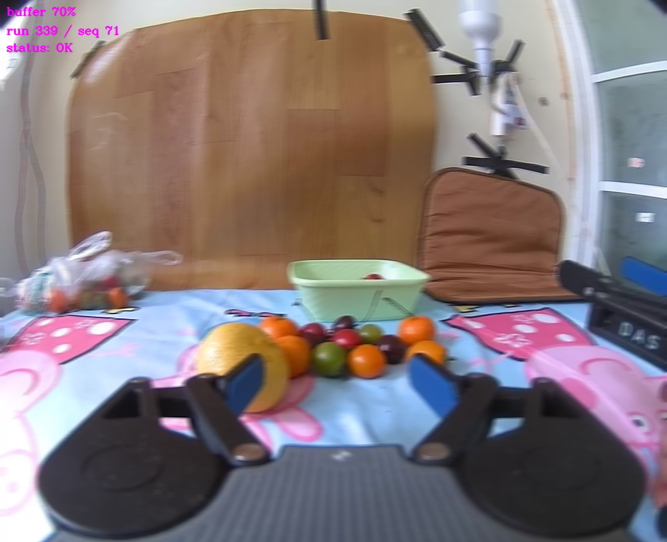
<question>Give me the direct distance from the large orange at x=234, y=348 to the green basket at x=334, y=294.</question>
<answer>18.1 cm or so.</answer>
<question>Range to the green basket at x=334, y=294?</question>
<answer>That's 35.5 cm.</answer>
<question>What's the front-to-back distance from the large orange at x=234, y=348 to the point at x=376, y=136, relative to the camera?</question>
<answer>Roughly 30.7 cm.</answer>
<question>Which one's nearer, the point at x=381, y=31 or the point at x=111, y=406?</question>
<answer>The point at x=111, y=406 is the nearer one.</answer>
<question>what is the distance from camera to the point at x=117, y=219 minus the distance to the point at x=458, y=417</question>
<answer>42.3 cm farther.</answer>
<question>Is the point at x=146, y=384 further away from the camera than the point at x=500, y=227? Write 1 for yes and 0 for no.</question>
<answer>0</answer>
